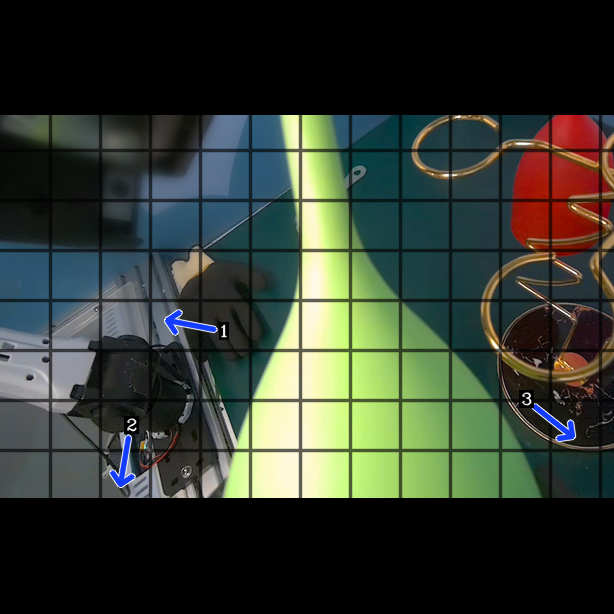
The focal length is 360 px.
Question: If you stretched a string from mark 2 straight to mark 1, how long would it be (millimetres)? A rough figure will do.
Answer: About 229 mm

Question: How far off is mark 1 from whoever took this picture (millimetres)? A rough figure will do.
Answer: About 661 mm

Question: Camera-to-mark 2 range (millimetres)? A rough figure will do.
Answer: About 546 mm

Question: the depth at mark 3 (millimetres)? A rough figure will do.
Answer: About 321 mm

